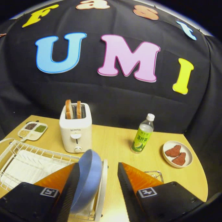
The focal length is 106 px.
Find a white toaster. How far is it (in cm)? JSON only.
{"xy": [75, 130], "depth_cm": 34.6}
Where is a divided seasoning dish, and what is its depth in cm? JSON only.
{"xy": [33, 130], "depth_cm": 48.0}
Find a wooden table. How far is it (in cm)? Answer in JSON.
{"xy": [114, 139], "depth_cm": 52.5}
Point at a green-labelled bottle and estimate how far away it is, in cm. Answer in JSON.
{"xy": [142, 135], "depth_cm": 38.7}
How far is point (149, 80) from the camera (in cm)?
51.6
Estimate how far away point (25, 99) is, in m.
0.598
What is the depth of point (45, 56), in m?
0.421
